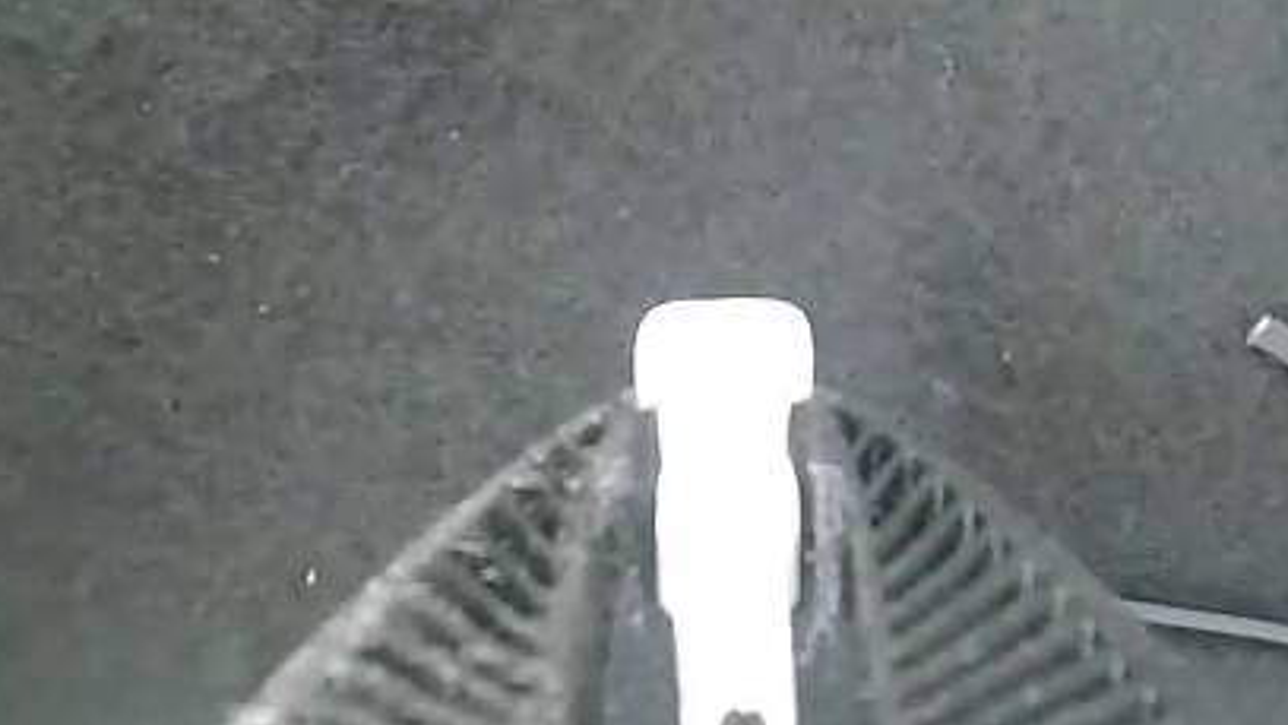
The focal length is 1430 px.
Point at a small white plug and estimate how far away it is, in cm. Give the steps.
Location: (726, 368)
Edge pixels: (724, 299), (724, 713)
Apparent span = 713 − 299 = 414 px
True span ≈ 3.8 cm
Distance from the camera = focal length × true span / apparent span = 1430 × 3.8 / 414 = 13.1 cm
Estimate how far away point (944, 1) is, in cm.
18.1
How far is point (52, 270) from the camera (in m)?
0.168
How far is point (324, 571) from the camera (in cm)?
17.3
